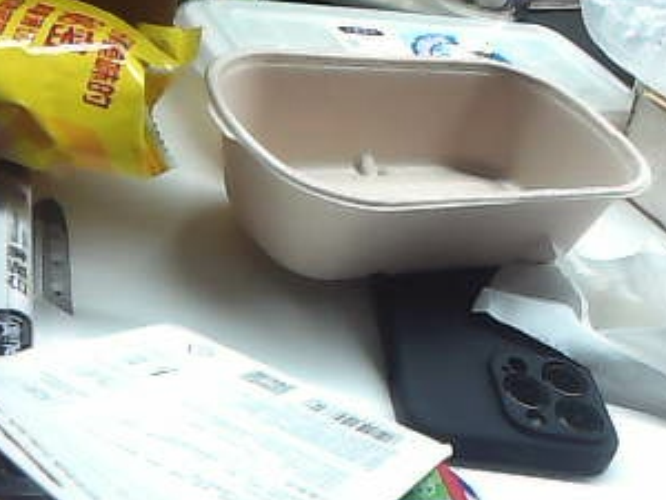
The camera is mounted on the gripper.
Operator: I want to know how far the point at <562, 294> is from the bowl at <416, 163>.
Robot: The actual distance between the point at <562, 294> and the bowl at <416, 163> is close to 111 mm.
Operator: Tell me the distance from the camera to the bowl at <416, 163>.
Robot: The bowl at <416, 163> is at a depth of 475 mm.
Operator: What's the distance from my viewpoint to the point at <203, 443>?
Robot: In camera coordinates, the point at <203, 443> has a depth of 263 mm.
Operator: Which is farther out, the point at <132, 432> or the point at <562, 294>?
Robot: Of the point at <132, 432> and the point at <562, 294>, the more distant from the viewpoint is the point at <562, 294>.
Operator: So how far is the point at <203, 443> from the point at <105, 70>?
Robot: As the crow flies, the point at <203, 443> to the point at <105, 70> is 137 mm.
